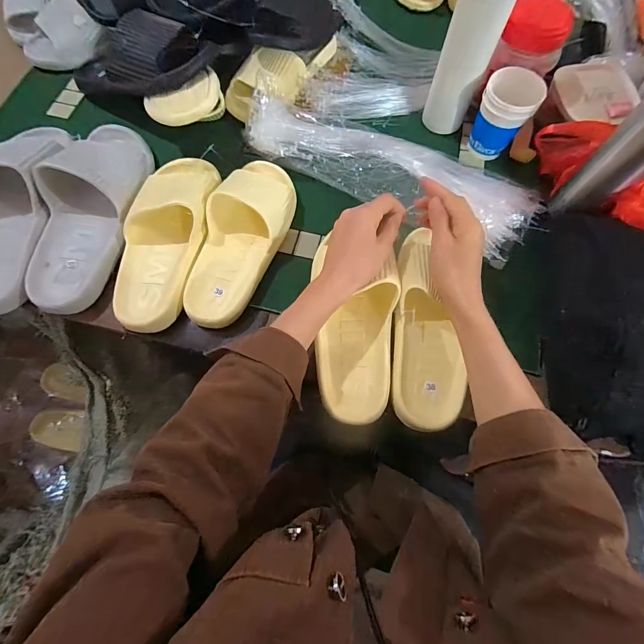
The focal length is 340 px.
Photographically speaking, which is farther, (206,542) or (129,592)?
(206,542)

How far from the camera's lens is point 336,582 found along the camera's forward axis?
246 millimetres

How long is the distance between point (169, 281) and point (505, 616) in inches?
17.84

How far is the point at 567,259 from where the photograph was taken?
0.40 meters

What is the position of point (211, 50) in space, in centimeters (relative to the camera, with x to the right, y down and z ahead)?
(-15.8, -39.3, 46.3)

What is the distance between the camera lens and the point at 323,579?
0.808 ft

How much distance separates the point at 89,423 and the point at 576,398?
69.2cm

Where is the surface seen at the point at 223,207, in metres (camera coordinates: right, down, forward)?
(-0.125, -0.147, 0.420)

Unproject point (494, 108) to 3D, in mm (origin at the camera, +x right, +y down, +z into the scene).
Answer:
(232, -290, 439)

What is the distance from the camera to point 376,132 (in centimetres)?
49.2

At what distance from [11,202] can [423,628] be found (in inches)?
28.78

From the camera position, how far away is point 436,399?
1.241 ft

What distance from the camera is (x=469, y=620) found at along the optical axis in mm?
267

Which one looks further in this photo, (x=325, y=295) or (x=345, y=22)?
(x=345, y=22)

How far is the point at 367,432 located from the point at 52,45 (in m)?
0.84

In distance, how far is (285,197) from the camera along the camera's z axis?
44.1 cm

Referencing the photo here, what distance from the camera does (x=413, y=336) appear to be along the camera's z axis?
0.40 meters

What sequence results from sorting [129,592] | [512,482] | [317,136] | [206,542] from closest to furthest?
[129,592]
[206,542]
[512,482]
[317,136]

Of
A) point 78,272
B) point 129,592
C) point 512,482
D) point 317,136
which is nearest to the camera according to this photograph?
point 129,592

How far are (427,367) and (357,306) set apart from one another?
107 millimetres

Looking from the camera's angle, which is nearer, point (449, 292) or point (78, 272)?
point (449, 292)

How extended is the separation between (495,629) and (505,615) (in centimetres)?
1.2

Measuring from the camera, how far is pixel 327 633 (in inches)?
8.70
